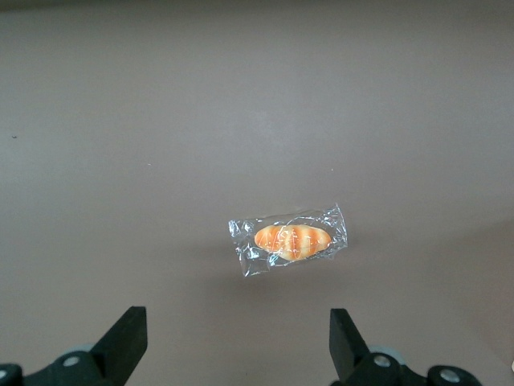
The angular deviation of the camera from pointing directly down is 4°.
